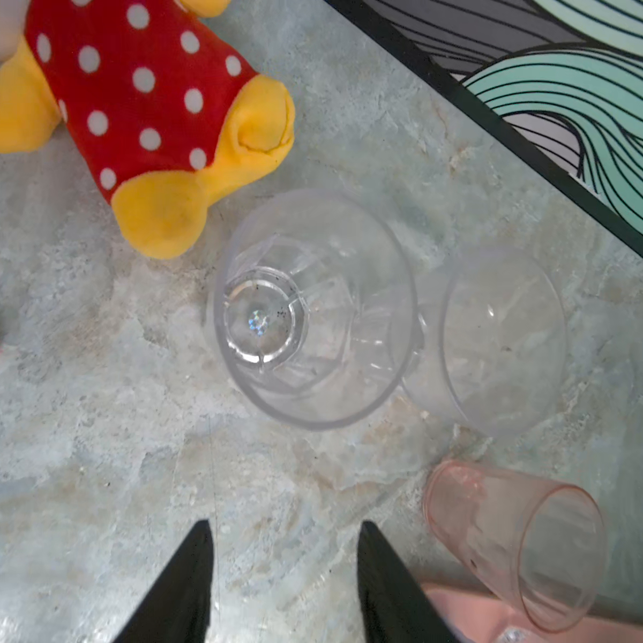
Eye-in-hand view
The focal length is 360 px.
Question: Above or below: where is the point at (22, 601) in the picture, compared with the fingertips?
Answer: Below

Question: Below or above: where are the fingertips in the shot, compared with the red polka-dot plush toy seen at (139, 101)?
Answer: Below

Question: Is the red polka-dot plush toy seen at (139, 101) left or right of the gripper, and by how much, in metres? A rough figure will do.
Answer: left 0.06

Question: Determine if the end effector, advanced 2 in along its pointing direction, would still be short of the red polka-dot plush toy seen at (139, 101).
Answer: Yes

